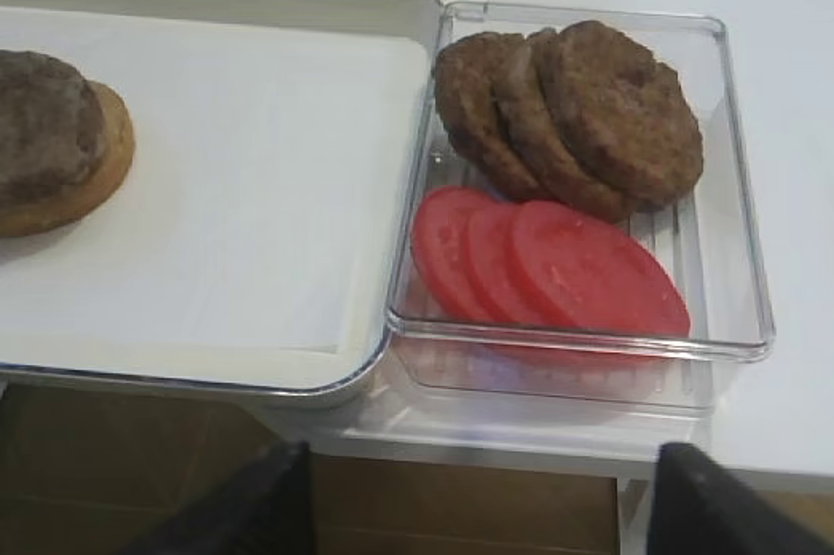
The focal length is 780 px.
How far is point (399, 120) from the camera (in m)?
0.393
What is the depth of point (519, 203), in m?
0.327
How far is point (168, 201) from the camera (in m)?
0.356
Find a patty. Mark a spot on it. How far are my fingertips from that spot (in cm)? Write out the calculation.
Where the fingertips would meet: at (484, 499), depth ≈ 12.2 cm
Patty: at (622, 115), depth ≈ 33.1 cm
Ahead = object depth - fingertip depth = 33.1 - 12.2 = 20.9 cm
Right of the fingertips ≈ 5.8 cm
Down from the fingertips ≈ -12.0 cm
Distance = sqrt(ahead^2 + right^2 + down^2) = sqrt(20.9^2 + 5.8^2 + (-12.0)^2) = 24.8 cm
